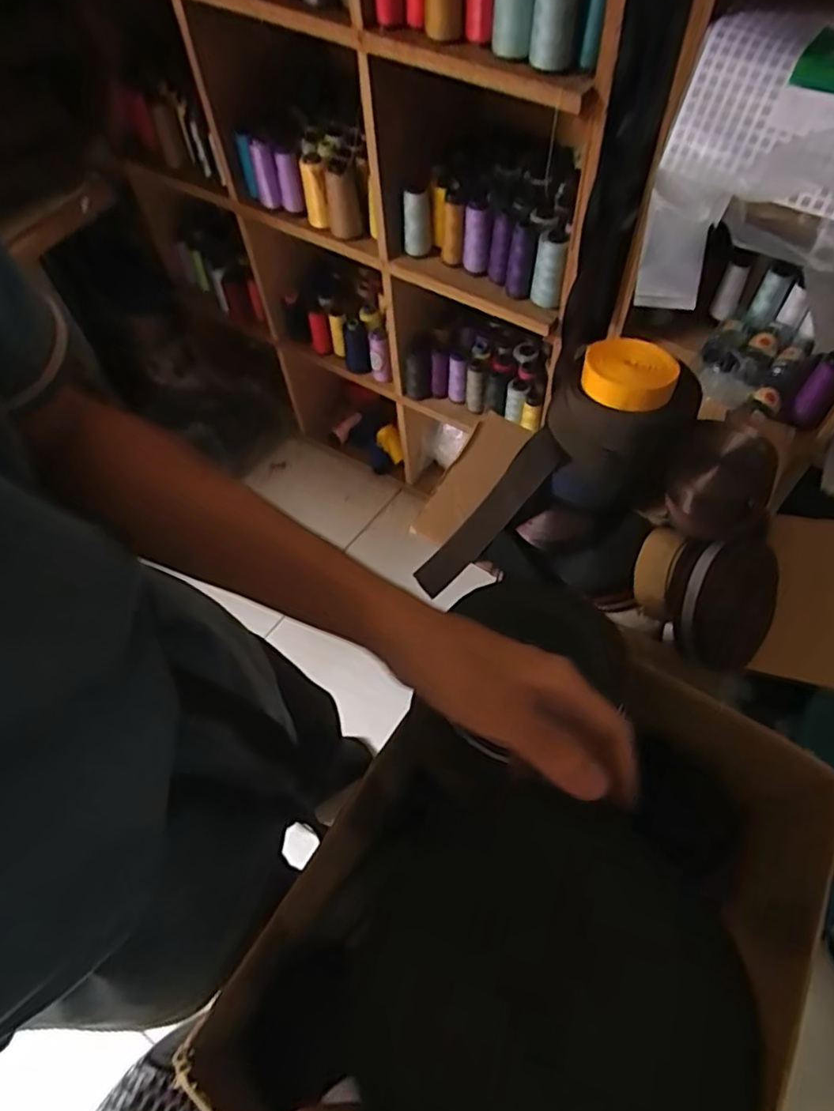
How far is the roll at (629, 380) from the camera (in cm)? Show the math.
Endpoints: (580, 375), (679, 375)
True size ≈ 9.6 cm
Size in pixels = 679 - 580 = 99 px
Focal length ≈ 630 px
Distance from the camera = focal length × true size / size in pixels = 630 × 9.6 / 99 = 61.1 cm
